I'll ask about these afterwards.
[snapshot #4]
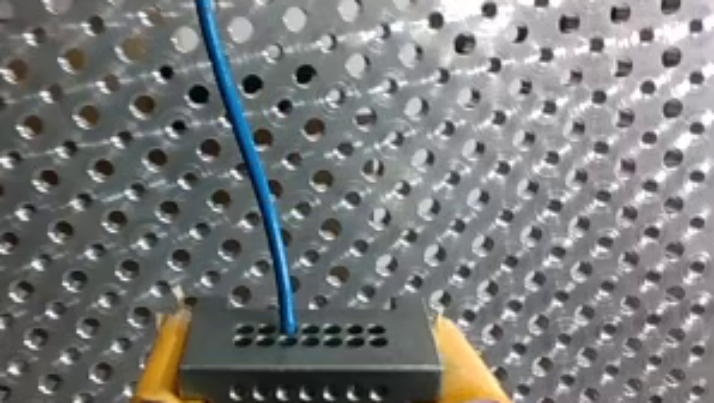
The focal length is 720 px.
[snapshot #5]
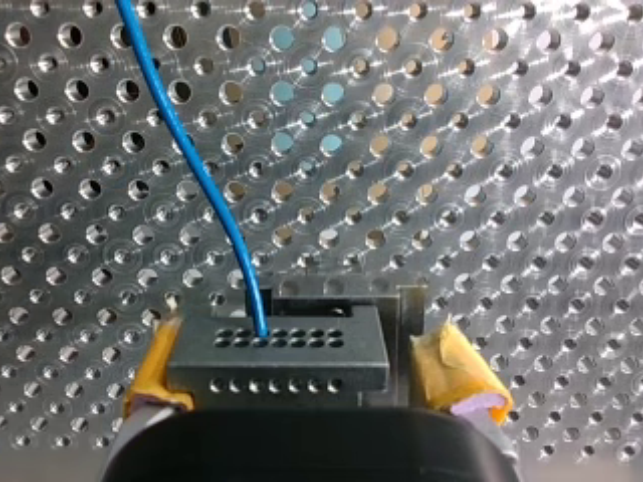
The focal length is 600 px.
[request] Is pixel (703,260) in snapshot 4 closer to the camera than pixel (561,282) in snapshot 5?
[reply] No
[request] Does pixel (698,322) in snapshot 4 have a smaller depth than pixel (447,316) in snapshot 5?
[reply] No
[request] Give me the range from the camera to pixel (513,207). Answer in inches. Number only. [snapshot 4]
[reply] 11.6
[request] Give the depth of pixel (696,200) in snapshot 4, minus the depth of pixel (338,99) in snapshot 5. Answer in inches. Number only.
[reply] 2.7
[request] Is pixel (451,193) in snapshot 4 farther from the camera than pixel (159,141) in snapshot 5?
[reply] Yes
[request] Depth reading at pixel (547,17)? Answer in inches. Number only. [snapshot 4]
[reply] 11.0
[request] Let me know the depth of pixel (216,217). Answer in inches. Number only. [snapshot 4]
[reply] 10.8
